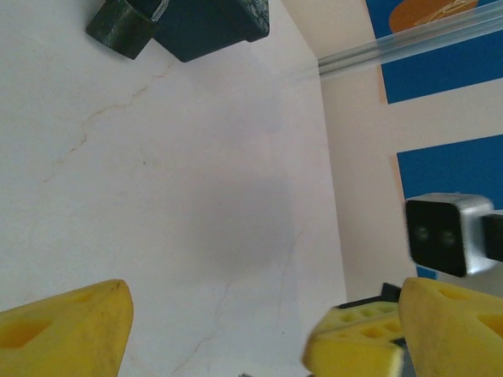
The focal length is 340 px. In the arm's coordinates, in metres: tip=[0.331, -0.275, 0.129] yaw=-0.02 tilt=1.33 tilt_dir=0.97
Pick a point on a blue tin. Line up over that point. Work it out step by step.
Blue tin: at (212, 4)
Spot straight below the gripper: (18, 309)
Error right in the image ≈ 0.023 m
Error up in the image ≈ 0.178 m
Image right, in the arm's axes = (cos(yaw), sin(yaw)) = (cos(-0.02), sin(-0.02)) = (1.000, -0.020)
Image up, in the arm's axes = (-sin(yaw), cos(yaw)) = (0.020, 1.000)
Move = error right * image right + error up * image up = 0.023 * (1.000, -0.020) + 0.178 * (0.020, 1.000) = (0.027, 0.178) m
Target = tip + move = (0.331, -0.275) + (0.027, 0.178) = (0.358, -0.097) m
Length of the move = sqrt(0.027^2 + 0.178^2) = 0.180 m
Already lined up (within 0.02 m)? 0.180 >= 0.02, so no
